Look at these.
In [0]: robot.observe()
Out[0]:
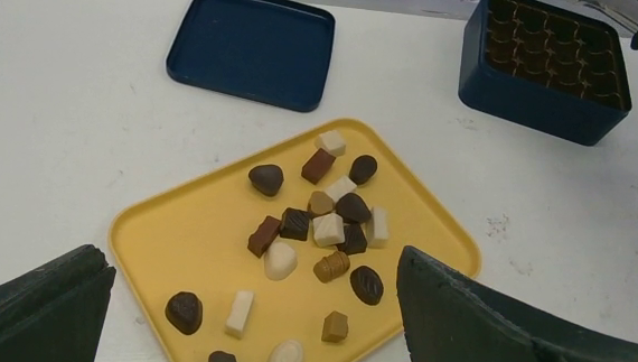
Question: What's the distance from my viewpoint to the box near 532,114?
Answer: 0.619 metres

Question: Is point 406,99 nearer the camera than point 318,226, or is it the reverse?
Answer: point 318,226

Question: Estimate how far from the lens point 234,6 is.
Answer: 0.642 metres

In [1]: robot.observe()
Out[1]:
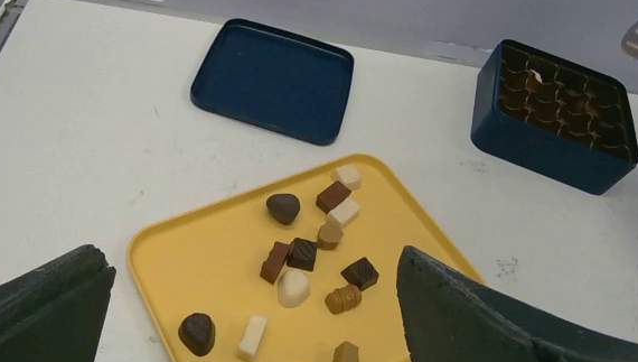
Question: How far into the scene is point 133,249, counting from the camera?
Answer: 0.425 metres

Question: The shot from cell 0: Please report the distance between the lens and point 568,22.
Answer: 0.699 metres

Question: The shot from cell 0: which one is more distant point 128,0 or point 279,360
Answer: point 128,0

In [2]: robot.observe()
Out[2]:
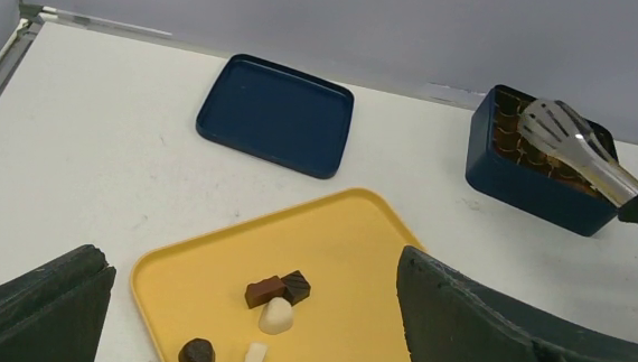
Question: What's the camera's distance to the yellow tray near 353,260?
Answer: 0.522 metres

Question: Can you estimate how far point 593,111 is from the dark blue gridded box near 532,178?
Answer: 0.298 metres

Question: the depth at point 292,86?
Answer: 0.696 metres

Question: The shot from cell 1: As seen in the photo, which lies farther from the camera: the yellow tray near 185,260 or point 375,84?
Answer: point 375,84

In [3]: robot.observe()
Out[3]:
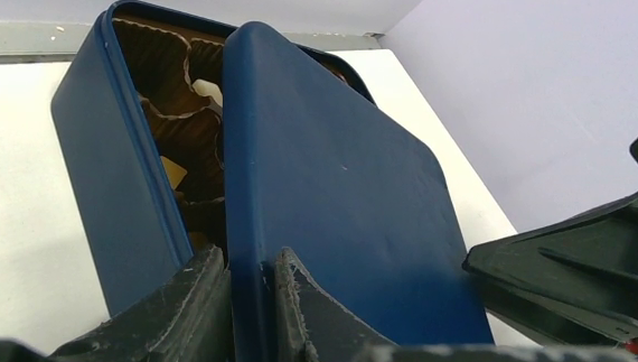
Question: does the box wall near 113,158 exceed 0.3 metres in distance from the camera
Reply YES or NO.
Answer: NO

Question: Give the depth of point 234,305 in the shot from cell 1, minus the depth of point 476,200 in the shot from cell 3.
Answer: -0.107 metres

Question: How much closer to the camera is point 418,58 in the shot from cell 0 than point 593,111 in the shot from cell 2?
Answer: 0.176 metres

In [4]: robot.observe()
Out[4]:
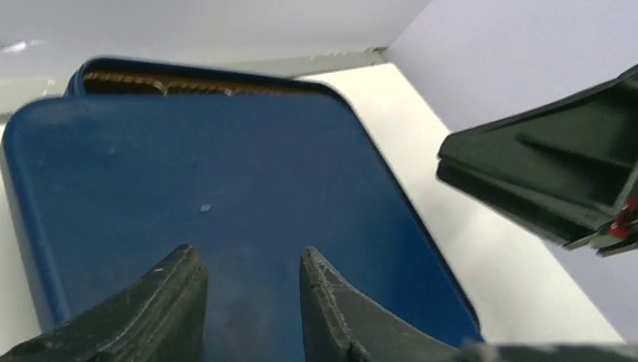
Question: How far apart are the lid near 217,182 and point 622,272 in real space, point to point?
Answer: 0.521 metres

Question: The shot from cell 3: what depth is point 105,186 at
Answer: 0.186 metres

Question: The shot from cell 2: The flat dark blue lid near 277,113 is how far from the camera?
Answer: 0.648 metres

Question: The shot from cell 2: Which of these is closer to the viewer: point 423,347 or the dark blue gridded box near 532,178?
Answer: point 423,347

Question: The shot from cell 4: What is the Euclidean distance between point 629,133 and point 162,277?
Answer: 0.218 metres

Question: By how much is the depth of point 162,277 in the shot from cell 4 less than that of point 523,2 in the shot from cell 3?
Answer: 0.447 metres

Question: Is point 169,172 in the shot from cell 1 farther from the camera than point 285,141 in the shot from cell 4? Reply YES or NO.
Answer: YES

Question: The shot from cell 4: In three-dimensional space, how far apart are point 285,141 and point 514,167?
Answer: 0.109 metres

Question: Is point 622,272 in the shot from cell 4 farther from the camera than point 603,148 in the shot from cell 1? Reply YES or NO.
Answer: NO

